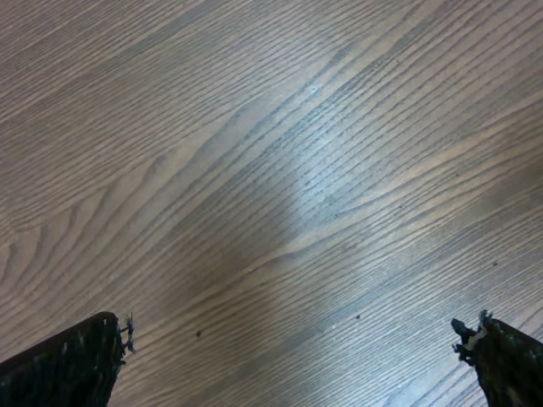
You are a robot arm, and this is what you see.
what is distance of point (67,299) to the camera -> Looks like 32.5 cm.
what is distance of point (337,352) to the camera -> Looks like 31.7 cm.
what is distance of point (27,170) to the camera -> Looks like 32.5 cm.
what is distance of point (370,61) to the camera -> Looks like 31.0 cm.
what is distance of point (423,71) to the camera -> Looks like 30.8 cm.
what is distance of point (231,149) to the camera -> Looks like 31.7 cm.
